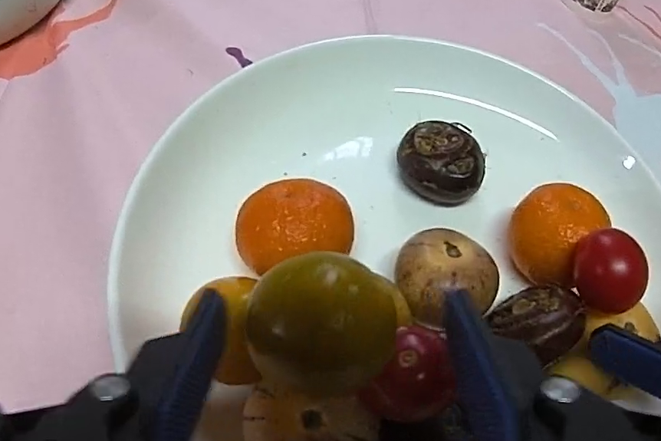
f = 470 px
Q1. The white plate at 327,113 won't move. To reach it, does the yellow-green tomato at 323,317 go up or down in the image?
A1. Up

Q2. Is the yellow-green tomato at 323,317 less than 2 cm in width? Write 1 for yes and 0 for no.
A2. 0

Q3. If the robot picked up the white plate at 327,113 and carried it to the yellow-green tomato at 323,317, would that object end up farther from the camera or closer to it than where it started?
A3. Closer

